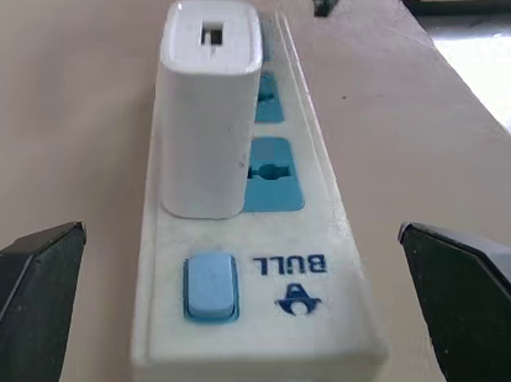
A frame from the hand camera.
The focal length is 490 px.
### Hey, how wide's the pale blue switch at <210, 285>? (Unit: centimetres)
1.2 cm

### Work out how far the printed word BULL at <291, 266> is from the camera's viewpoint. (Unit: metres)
0.117 m

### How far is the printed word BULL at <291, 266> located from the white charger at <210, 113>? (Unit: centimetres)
4.2 cm

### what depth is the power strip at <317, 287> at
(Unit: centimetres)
11.3 cm

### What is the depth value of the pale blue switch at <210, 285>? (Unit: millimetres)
110 mm

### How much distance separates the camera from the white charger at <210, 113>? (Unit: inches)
4.1 in

